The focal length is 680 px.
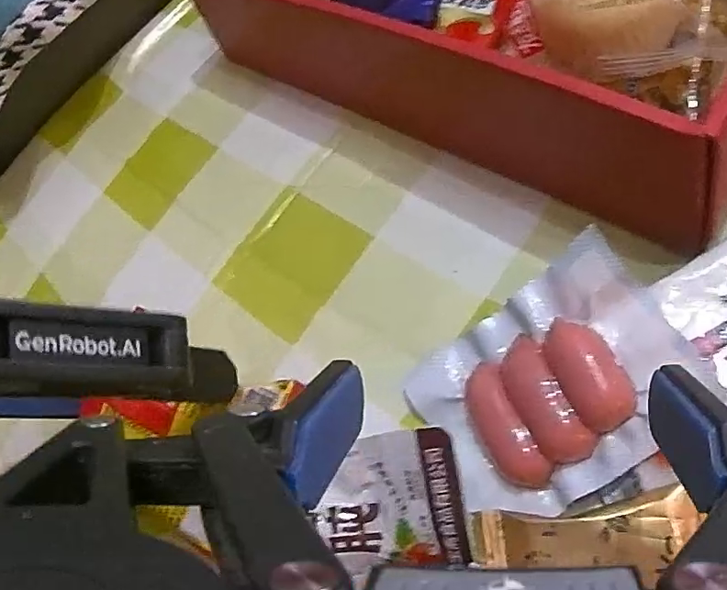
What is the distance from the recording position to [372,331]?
0.859ft

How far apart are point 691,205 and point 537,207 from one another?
0.234 ft

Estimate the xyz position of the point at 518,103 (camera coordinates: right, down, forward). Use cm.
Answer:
(5.0, -6.3, 21.3)

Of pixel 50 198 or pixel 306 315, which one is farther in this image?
pixel 50 198

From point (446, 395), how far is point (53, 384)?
0.431 ft

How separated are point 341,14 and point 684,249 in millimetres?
153

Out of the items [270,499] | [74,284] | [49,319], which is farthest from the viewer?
[74,284]

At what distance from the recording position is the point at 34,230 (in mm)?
372

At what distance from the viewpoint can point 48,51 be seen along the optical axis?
0.369 meters

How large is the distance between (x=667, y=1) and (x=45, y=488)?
0.702 feet

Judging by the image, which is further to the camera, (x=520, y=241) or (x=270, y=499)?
(x=520, y=241)

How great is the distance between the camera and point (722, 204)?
0.200 m

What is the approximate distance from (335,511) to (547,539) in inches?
2.82

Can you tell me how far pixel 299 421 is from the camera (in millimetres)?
108

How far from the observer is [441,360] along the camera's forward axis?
0.777ft

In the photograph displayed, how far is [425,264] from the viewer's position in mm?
265

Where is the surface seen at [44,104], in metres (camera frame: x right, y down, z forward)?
(-0.210, -0.113, 0.395)

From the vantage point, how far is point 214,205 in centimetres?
32.3

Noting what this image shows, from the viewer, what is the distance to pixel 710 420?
96mm

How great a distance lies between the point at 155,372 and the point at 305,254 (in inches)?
4.99

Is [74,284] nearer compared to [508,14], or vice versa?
[508,14]

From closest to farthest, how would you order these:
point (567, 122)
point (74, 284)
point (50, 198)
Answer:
point (567, 122) → point (74, 284) → point (50, 198)

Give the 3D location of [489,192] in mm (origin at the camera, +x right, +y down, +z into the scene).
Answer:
(50, -41, 268)
